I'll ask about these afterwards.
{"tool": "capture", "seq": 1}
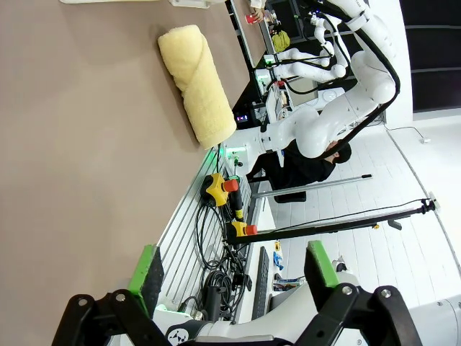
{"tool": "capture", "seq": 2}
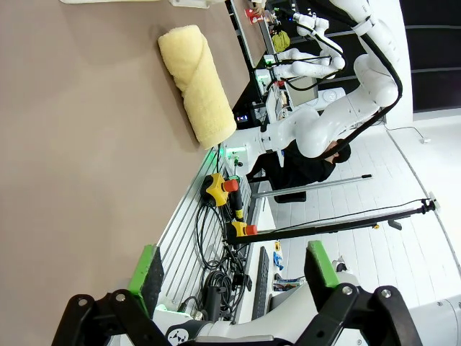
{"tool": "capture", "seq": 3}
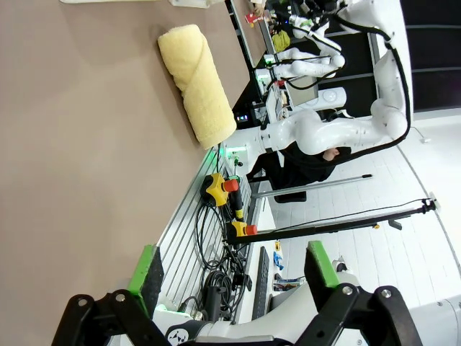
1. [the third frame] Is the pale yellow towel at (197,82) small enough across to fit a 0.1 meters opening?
Yep
